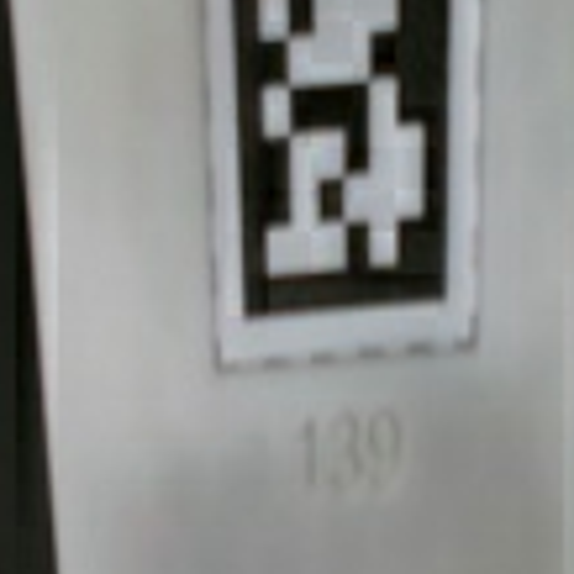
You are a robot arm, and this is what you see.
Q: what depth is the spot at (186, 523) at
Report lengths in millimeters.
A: around 112 millimeters
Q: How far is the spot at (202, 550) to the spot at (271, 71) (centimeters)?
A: around 3.8 centimeters
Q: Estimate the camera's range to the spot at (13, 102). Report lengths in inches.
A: around 4.2 inches
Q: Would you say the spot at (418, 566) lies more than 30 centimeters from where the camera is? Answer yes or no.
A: no
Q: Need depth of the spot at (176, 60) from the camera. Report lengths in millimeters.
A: around 103 millimeters
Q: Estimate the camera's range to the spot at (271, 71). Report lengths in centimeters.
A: around 10.3 centimeters
